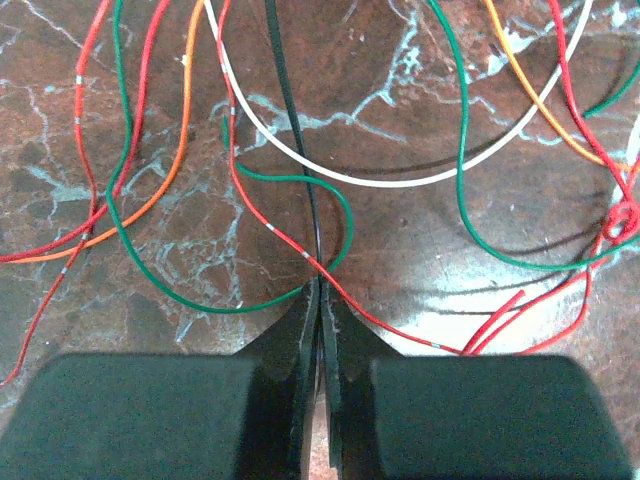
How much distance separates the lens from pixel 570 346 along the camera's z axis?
15.4 centimetres

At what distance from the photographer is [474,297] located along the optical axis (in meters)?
0.152

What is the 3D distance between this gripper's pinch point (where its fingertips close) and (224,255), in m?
0.033

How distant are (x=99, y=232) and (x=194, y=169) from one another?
44 mm

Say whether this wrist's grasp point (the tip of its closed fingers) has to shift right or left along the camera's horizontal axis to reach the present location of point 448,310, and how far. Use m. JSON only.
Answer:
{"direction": "right", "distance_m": 0.056}

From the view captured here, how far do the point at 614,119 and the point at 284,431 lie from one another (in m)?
0.160

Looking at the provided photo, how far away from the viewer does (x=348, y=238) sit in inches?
5.85

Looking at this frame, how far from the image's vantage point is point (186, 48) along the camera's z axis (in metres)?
0.140

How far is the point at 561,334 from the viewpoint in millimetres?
154

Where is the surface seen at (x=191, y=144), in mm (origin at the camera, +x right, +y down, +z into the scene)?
(-48, -36, 144)

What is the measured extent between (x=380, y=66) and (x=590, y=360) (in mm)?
142

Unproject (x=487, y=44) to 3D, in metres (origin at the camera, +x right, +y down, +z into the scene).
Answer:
(0.060, -0.071, 0.140)

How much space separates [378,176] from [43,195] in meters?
0.127

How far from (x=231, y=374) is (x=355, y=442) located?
2.0cm

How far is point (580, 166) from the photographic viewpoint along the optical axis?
14.5 cm

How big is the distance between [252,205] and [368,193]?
0.044 m

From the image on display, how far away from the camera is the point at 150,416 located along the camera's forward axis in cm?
3.1

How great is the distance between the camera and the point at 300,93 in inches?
5.59

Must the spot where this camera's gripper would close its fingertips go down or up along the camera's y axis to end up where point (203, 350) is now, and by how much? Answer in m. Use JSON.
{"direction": "down", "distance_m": 0.025}

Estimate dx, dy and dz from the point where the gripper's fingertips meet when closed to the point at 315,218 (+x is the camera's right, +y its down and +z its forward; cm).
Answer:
(0.4, -2.6, -0.2)

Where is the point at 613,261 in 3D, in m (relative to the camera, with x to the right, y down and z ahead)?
(0.113, 0.008, 0.150)

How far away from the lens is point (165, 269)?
0.494ft
